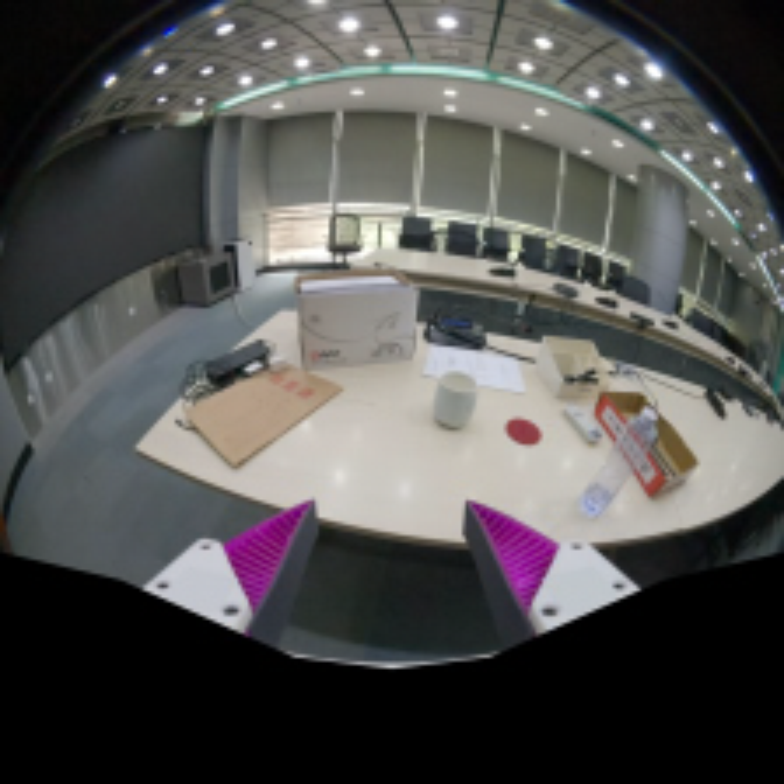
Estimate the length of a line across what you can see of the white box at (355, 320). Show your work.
Physical span ≈ 30.9 cm
Edges: (299, 320), (414, 320)
Apparent span = 414 − 299 = 115 px
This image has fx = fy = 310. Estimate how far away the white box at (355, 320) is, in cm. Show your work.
Distance from the camera = focal length × physical span / apparent span = 310 × 30.9 / 115 = 83.3 cm
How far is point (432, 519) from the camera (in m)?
0.47
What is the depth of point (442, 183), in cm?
434.4
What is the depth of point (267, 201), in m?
4.31
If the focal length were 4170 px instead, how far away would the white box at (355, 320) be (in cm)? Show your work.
Distance from the camera = focal length × physical span / apparent span = 4170 × 30.9 / 115 = 1120.5 cm
